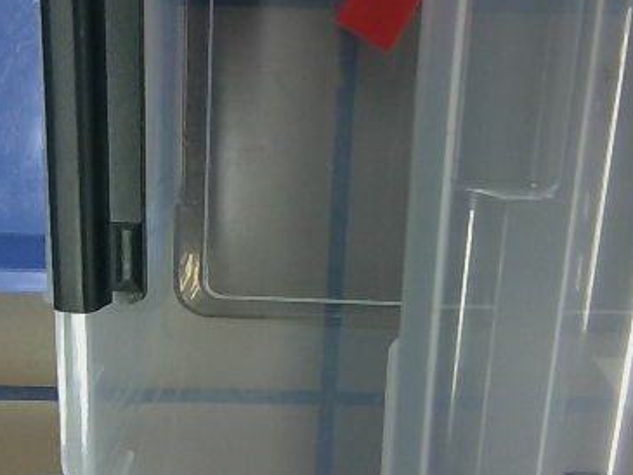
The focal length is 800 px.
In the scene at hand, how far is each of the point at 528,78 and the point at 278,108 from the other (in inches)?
5.30

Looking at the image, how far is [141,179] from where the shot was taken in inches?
10.74

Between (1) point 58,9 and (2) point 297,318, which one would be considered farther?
(2) point 297,318

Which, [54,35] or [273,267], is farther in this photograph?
[273,267]

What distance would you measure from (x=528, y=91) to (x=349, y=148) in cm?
10.0

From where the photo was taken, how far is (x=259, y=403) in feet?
1.605

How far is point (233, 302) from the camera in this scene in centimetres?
46.7

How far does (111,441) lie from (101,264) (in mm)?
87

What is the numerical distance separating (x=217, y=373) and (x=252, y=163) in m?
0.131

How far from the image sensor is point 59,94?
254mm

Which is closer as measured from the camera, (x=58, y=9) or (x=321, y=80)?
(x=58, y=9)

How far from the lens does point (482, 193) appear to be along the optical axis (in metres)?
0.458

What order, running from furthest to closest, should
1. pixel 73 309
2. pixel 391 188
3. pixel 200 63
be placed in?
pixel 391 188 → pixel 200 63 → pixel 73 309

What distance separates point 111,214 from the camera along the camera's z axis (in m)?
0.274

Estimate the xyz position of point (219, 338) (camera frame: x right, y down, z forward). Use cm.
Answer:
(-5.7, 6.0, 47.4)

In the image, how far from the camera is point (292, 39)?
42.2 centimetres

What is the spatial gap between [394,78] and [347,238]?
0.305ft

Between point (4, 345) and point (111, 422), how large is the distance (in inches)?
7.05

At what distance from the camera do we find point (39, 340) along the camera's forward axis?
469mm

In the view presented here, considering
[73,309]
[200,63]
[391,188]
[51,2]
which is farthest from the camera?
[391,188]

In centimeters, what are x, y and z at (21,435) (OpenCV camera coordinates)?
(-18.2, 12.3, 48.8)

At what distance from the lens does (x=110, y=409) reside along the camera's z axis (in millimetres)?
318

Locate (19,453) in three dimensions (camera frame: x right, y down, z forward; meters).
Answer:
(-0.184, 0.135, 0.492)
